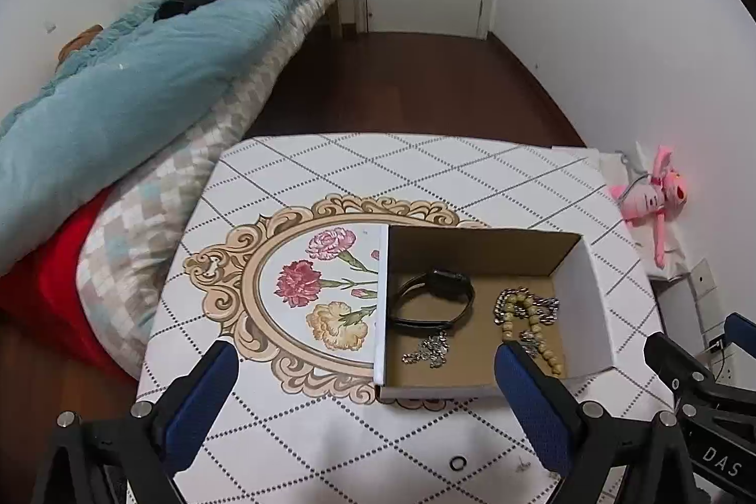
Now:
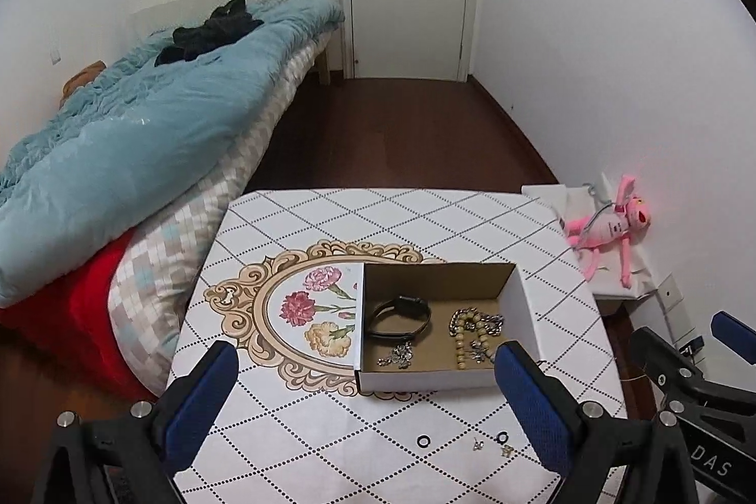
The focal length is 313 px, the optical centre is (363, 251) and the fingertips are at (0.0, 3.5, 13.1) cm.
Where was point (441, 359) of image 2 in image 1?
[484, 356]
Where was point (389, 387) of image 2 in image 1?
[418, 393]
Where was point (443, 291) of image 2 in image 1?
[487, 264]
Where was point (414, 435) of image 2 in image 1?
[447, 455]
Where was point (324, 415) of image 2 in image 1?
[331, 428]
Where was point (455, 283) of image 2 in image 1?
[503, 254]
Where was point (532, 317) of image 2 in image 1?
[603, 302]
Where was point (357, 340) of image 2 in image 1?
[378, 329]
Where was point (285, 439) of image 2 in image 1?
[280, 458]
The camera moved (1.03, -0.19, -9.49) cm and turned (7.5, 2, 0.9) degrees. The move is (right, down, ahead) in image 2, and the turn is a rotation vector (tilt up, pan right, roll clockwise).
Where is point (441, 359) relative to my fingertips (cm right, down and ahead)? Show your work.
In image 1: (484, 356)
Lens distortion: noticeable, but triangulation still works here
Corrected for the turn = (484, 356) rotated by (-7.5, -2, -0.9) degrees = (480, 400)
Shift in y = 400 - 359 = 41 px
Pixels from centre = 400 - 251 = 149 px
Depth = (focal length * move down - pixels from centre * move ahead) / shift = (313 * (-0.19) - 149 * (-9.49)) / 41 = (-59.47 - (-1414.01)) / 41 = 1354.54 / 41 = 33.0 cm
Right of the camera: about 8.7 cm
Down from the camera: about 12.2 cm
Offset = (right, down, depth) - fingertips = (8.7, 12.2, 33.0) - (0.0, 3.5, 13.1) = (8.7, 8.7, 19.9) cm
Between the fingers? no
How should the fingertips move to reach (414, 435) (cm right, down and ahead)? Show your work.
In image 1: (447, 455)
Lens distortion: too large to triangulate
Estimated depth: about 28.0 cm
Right of the camera: about 5.2 cm
Down from the camera: about 19.0 cm
Offset = (right, down, depth) - fingertips = (5.2, 19.0, 28.0) - (0.0, 3.5, 13.1) = (5.2, 15.5, 14.9) cm
Between the fingers? no
